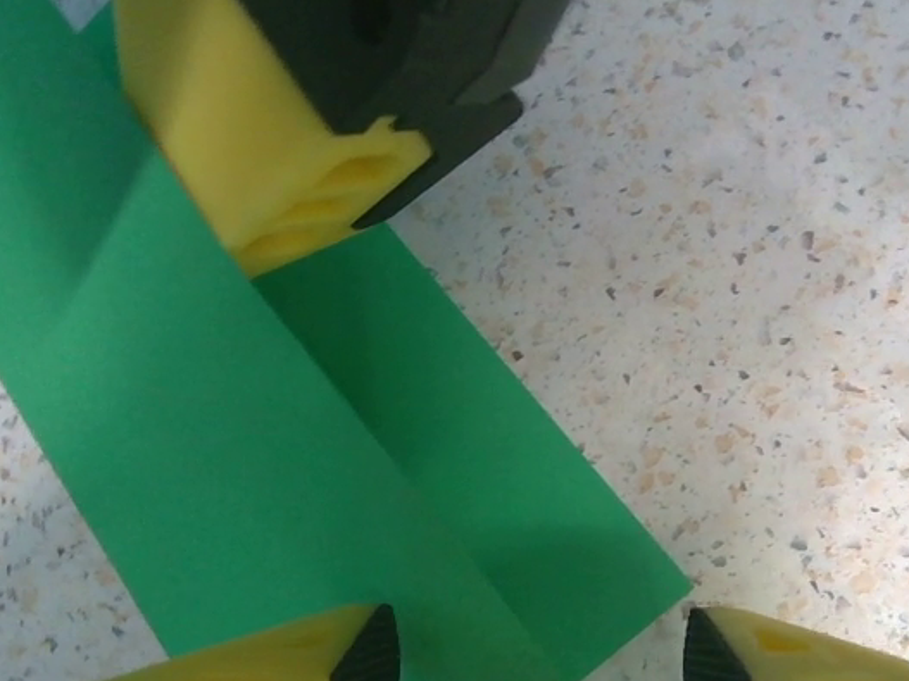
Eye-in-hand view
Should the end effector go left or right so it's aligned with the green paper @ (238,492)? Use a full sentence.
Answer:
With respect to the fingers, the green paper @ (238,492) is located on the left.
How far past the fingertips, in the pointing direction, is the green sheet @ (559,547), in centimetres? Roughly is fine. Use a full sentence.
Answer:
The approach depth from the fingertips to the green sheet @ (559,547) is about 3 centimetres.
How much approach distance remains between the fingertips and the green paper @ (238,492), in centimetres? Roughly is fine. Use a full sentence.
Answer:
The approach-axis offset between the TCP and the green paper @ (238,492) is 2 centimetres.
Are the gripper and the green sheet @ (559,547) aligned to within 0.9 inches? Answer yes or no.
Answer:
yes
